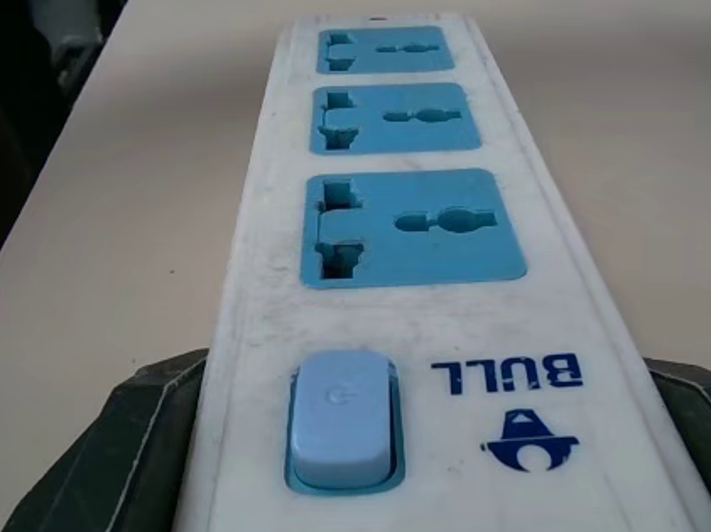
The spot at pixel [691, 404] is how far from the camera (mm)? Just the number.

74

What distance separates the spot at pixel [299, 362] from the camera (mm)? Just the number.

80

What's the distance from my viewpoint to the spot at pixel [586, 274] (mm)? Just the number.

91

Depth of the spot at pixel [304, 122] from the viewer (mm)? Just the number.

137

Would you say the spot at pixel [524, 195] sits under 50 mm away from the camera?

no

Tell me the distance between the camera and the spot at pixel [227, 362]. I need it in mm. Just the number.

81

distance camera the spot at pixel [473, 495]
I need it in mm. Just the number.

65

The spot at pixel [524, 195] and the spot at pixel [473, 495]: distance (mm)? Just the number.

61

